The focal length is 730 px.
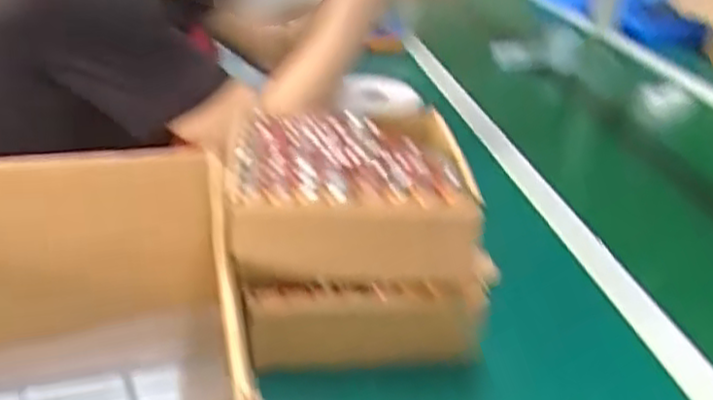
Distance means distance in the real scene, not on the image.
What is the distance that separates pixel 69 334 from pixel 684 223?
1568 millimetres

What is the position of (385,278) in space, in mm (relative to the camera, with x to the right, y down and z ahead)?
(23, 62, 576)

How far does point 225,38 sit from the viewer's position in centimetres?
127.8

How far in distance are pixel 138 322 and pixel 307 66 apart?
346 millimetres

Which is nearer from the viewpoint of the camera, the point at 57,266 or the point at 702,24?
the point at 57,266

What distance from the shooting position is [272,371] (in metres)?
0.587

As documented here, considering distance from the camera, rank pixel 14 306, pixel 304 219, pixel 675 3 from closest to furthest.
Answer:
pixel 304 219, pixel 14 306, pixel 675 3

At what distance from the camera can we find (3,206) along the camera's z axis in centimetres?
65.8

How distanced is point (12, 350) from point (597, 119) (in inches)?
52.36

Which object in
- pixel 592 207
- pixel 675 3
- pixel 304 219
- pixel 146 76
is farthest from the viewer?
pixel 592 207

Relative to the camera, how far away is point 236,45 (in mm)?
1330

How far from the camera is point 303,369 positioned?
0.594 m

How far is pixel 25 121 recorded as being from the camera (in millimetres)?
1015

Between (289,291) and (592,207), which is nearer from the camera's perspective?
(289,291)

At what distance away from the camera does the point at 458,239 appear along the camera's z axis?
55.6cm

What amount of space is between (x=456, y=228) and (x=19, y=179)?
39.6cm

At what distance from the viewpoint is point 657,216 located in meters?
1.840

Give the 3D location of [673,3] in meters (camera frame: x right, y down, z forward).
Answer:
(0.659, -0.409, 1.514)

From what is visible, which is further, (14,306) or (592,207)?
(592,207)

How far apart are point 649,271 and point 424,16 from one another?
1.062 metres

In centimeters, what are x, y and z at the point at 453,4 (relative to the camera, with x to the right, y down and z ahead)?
(16.7, -33.8, 125.9)

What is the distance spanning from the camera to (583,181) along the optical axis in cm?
179.0

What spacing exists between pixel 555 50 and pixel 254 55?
1.829ft
